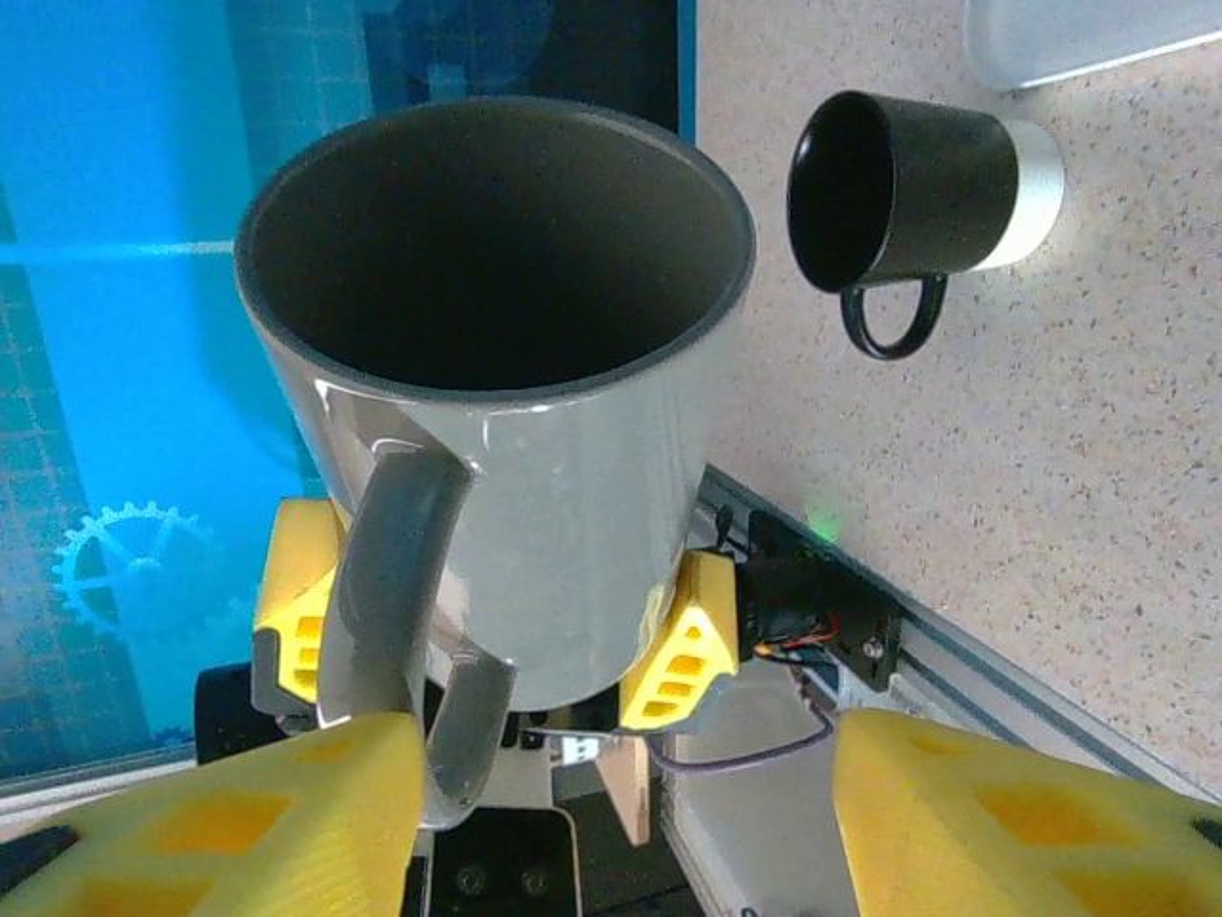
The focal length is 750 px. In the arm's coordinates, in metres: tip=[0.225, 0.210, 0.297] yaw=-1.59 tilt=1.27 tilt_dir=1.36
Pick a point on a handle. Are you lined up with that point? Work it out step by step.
Handle: pixel (380, 595)
Spot straight below the gripper: right of the picture
Gap right in the picture ≈ -0.012 m
Gap up in the picture ≈ 0.019 m
Picture right, in the arm's axes = (cos(yaw), sin(yaw)) = (cos(-1.59), sin(-1.59)) = (-0.019, -1.000)
Picture up, in the arm's axes = (-sin(yaw), cos(yaw)) = (1.000, -0.019)
Move = gap right × picture right + gap up × picture up = -0.012 × (-0.019, -1.000) + 0.019 × (1.000, -0.019) = (0.019, 0.012) m
New position = tip + move = (0.225, 0.210) + (0.019, 0.012) = (0.244, 0.222) m
Distance to move = √(0.019² + 0.012²) = 0.022 m
Lined up (within 0.02 m)? 0.022 ≥ 0.02, so no
